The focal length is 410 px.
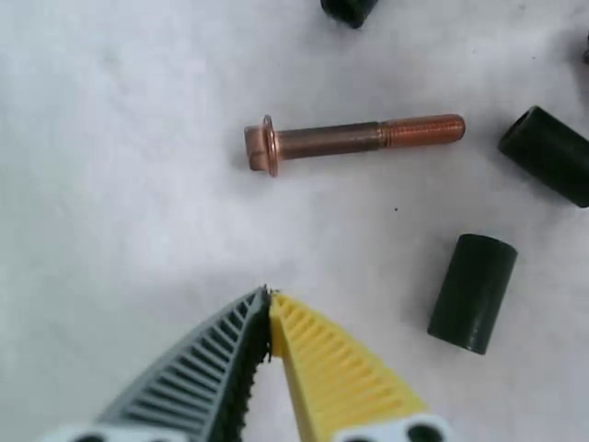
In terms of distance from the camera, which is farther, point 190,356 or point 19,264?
point 19,264

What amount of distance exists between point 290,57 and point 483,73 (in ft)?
0.23

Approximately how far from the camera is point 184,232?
145mm

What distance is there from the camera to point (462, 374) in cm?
13.3

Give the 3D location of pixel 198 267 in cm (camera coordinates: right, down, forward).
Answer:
(-3.4, 1.6, 14.3)

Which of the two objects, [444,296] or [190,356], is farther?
[444,296]

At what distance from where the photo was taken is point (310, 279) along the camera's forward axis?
0.460 ft

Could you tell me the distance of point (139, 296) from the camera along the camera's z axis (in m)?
0.14

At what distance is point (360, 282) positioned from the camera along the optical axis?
5.48 inches

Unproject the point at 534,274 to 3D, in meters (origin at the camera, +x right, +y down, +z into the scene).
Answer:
(0.079, 0.017, 0.137)

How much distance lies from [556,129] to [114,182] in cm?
14.9

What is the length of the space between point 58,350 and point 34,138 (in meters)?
0.08

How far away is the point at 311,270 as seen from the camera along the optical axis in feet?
0.46

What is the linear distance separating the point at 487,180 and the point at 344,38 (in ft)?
0.24

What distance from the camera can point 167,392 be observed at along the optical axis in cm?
8.8

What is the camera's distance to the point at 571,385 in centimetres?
13.1
